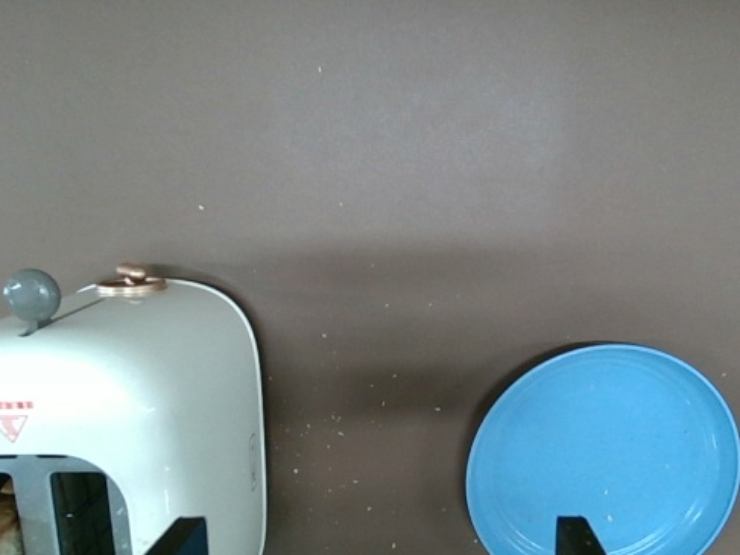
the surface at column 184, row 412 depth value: 28.8 cm
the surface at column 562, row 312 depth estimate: 40.6 cm
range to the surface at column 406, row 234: 40.5 cm
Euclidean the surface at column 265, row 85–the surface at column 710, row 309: 34.4 cm
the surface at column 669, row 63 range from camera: 37.8 cm
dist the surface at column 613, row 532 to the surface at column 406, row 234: 27.5 cm
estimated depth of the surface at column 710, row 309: 40.1 cm
